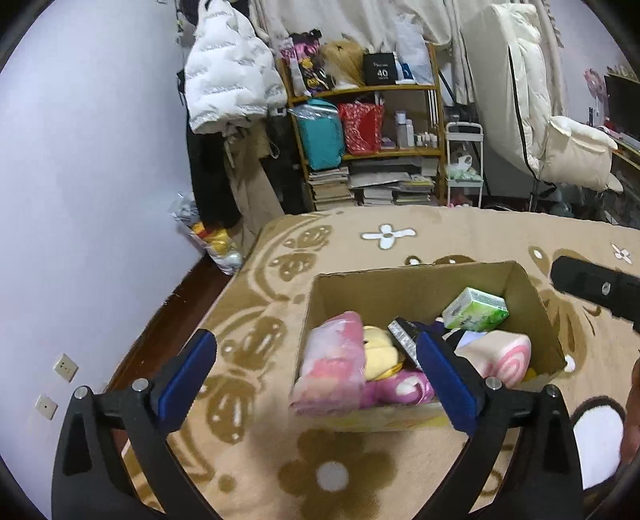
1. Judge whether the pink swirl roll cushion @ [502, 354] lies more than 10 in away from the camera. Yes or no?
no
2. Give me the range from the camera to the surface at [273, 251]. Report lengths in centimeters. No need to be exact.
about 56 cm
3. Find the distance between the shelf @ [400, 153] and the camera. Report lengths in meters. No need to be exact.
about 1.04 m
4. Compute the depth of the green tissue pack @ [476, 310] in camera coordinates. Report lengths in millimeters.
about 228 mm
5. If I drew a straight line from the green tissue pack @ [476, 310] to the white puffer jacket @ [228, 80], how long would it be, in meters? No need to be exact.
about 0.94 m
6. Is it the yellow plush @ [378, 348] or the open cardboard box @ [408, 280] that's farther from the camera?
the open cardboard box
